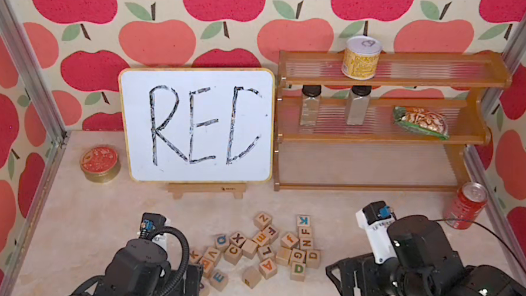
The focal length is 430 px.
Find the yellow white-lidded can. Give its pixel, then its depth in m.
(358, 65), 0.903 m
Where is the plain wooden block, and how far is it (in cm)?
(253, 275), 94.4 cm
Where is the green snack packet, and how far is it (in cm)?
(432, 123), 96.1 cm
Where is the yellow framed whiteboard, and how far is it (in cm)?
(184, 125), 99.3 cm
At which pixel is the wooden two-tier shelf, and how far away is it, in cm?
(415, 125), 97.2 cm
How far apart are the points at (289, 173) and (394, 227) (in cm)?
54.9
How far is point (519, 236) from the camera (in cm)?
106.3
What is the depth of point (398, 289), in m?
0.62
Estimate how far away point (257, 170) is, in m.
1.04
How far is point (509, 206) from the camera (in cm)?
108.6
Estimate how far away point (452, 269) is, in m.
0.56
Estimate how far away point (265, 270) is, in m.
0.93
